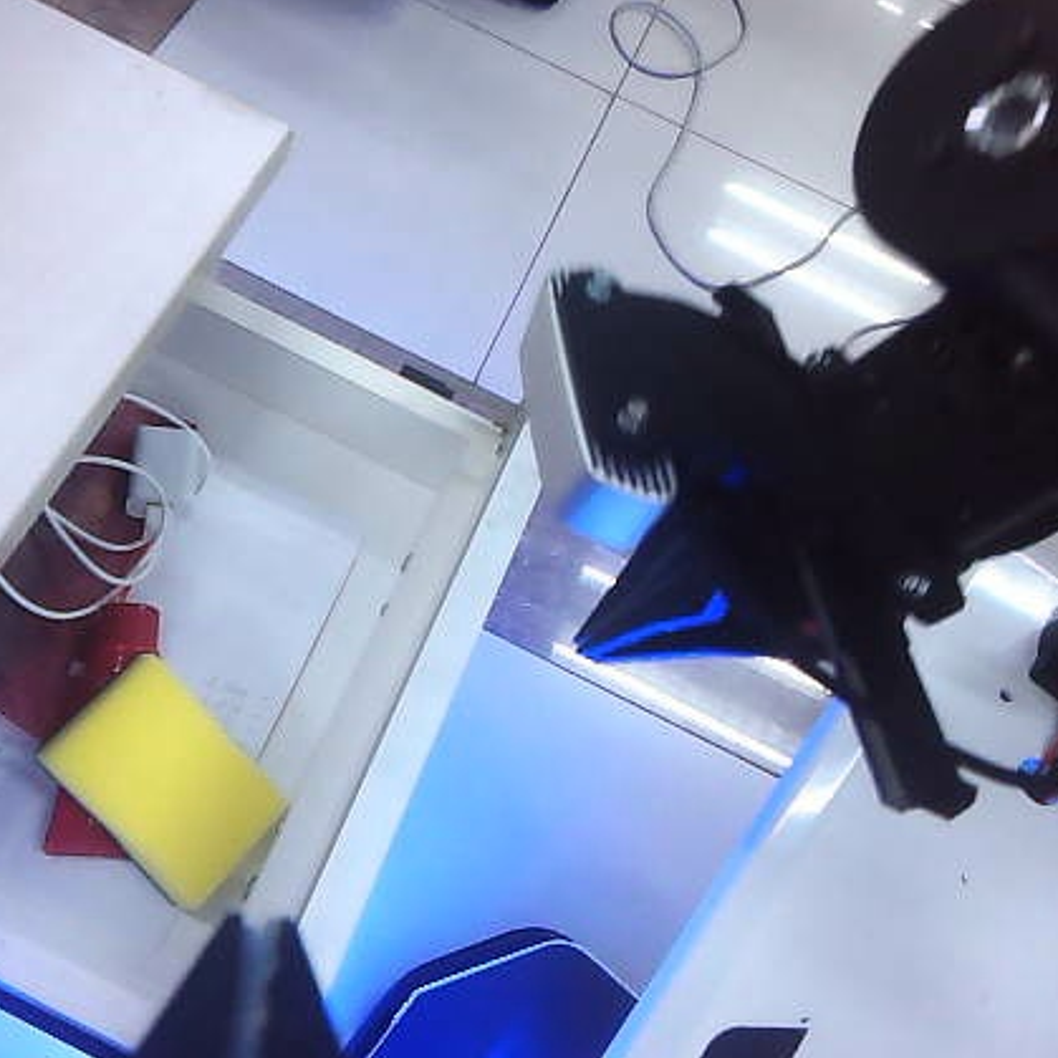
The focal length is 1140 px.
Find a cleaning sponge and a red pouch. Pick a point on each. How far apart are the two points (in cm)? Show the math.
Cleaning sponge: pixel (162, 778), depth ≈ 53.7 cm
Red pouch: pixel (97, 655), depth ≈ 58.6 cm
Difference across the image ≈ 6.6 cm
Depth difference = 58.6 − 53.7 = 4.9 cm
Straight-line distance = √(difference across the image² + depth difference²) = √(6.6² + 4.9²) = 8.2 cm
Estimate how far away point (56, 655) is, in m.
0.59
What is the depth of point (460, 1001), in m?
1.03
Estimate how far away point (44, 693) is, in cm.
58.0
